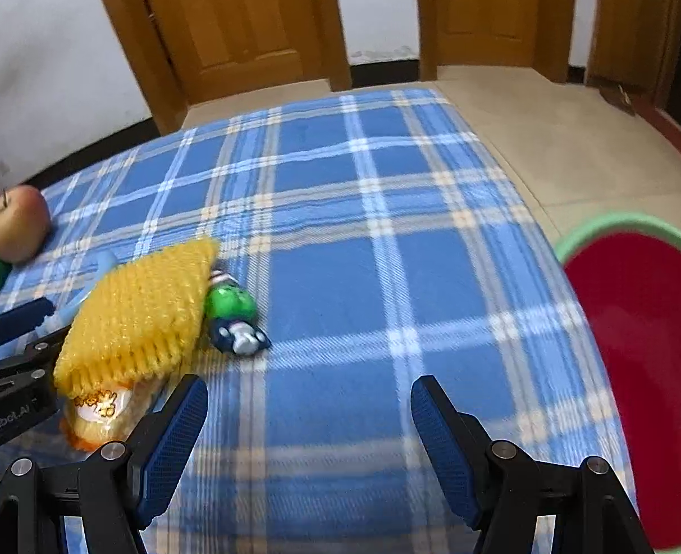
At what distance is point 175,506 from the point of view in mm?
108

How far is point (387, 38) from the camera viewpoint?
1324 millimetres

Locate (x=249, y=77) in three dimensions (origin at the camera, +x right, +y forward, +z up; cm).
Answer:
(-46.0, 157.8, 106.5)

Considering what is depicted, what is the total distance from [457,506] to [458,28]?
6.806 feet

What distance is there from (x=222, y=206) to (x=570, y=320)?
21.2cm

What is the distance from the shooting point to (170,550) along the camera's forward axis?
0.312ft

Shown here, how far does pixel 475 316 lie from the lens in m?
0.148

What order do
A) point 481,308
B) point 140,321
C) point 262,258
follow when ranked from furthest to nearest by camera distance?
point 262,258 → point 481,308 → point 140,321

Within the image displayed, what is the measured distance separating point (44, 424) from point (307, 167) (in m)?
0.234

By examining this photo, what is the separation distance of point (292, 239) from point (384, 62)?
5.281 ft

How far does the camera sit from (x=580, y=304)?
0.474 feet

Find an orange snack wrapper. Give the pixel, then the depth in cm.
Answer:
(101,410), 11.4 cm

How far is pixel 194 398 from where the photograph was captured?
0.321 ft

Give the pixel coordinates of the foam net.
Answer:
(140, 314)

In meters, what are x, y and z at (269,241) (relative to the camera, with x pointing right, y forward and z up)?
(-0.039, 0.189, 0.020)

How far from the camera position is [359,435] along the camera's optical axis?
0.124m

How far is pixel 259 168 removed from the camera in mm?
234

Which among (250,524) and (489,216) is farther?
(489,216)

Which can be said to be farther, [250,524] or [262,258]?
[262,258]
